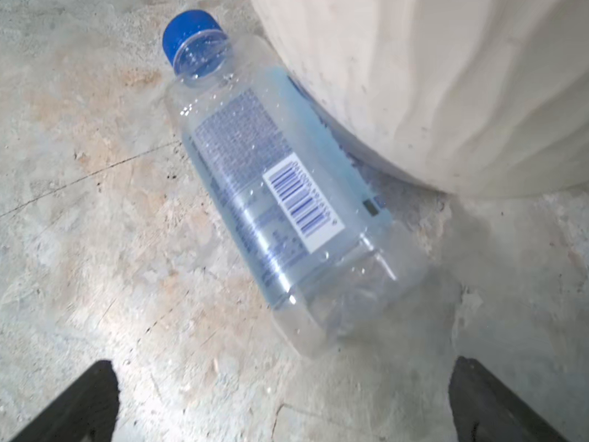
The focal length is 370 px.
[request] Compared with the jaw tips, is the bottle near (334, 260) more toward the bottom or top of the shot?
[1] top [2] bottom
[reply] [1] top
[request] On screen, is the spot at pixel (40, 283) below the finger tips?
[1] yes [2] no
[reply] [2] no
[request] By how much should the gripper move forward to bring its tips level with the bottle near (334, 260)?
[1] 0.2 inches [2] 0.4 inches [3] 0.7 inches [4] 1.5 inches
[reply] [4] 1.5 inches
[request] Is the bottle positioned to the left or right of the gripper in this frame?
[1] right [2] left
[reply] [1] right
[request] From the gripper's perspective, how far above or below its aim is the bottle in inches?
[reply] Up 0.2 inches
